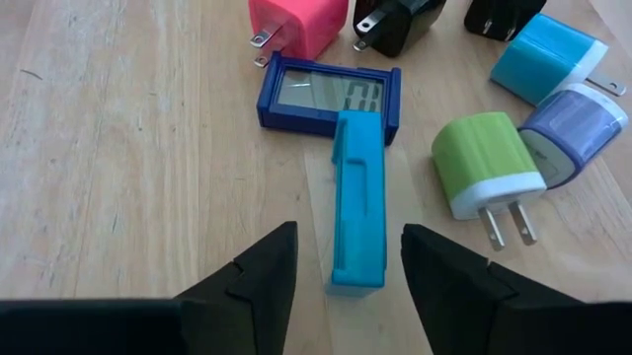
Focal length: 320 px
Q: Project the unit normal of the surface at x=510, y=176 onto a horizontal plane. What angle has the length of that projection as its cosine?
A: approximately 86 degrees
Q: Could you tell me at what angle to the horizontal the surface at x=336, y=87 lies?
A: approximately 1 degree
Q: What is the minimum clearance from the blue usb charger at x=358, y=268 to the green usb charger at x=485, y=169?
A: approximately 2.9cm
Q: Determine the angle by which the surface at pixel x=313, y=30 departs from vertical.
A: approximately 6 degrees
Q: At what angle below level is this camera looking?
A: approximately 65 degrees
